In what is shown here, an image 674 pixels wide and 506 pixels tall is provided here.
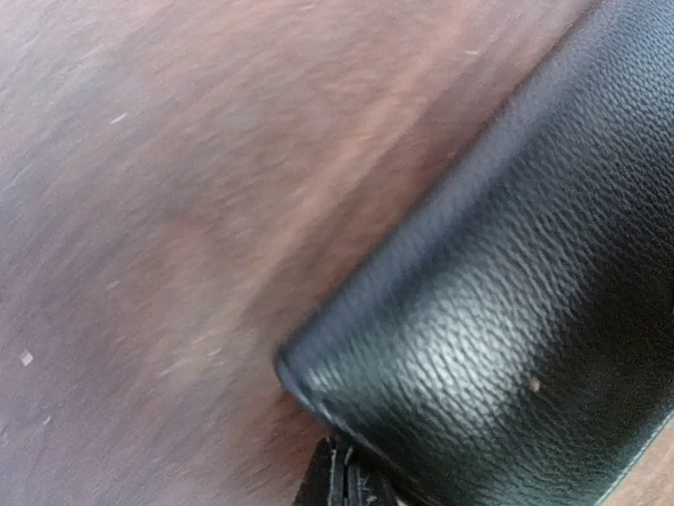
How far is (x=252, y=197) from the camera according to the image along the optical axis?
98 mm

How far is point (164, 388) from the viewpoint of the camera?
9.6 cm

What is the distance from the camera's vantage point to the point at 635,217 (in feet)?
0.244

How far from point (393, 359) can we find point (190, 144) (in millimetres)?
77

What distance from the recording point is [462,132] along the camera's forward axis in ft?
0.331

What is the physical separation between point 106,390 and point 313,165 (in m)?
0.090

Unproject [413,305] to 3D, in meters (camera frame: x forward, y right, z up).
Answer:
(0.076, 0.015, -0.011)

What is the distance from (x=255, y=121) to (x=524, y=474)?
0.373 ft

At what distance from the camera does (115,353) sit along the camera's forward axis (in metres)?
0.095

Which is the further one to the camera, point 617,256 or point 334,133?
point 334,133

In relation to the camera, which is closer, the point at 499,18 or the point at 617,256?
the point at 617,256

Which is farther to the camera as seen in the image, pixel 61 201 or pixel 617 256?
pixel 61 201

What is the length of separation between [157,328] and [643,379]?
0.132m

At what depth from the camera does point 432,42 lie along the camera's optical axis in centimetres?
10.1

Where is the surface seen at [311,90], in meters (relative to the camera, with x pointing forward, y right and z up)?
(0.100, -0.007, 0.045)

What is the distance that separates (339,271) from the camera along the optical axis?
0.099 m

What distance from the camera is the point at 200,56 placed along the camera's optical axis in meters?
0.099

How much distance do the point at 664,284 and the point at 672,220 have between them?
0.058 feet

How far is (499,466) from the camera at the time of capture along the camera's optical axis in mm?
73

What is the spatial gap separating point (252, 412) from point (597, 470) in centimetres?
9.5

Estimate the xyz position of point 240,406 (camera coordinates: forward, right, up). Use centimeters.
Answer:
(9.7, -2.6, -4.2)
